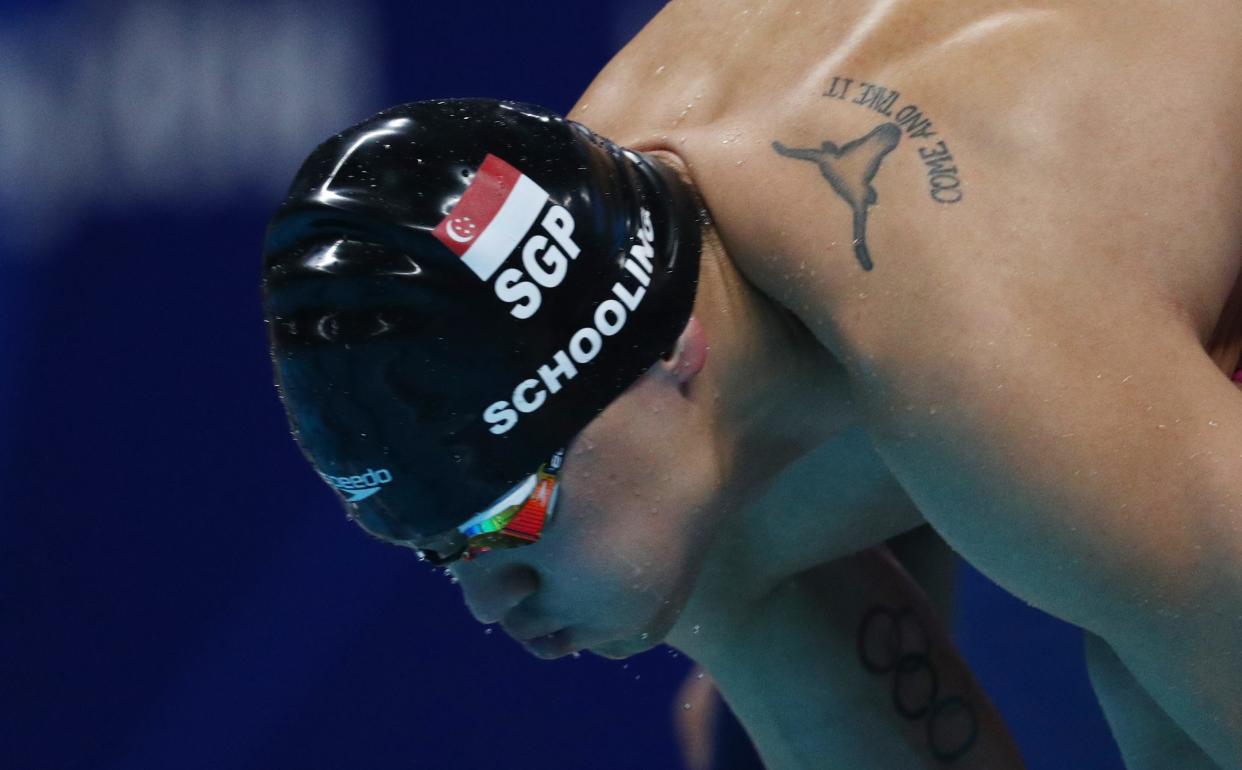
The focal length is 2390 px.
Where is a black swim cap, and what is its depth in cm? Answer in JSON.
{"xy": [467, 301], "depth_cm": 111.3}
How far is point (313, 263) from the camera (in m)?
1.11
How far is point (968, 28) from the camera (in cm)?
115.0
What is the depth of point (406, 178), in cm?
111.2
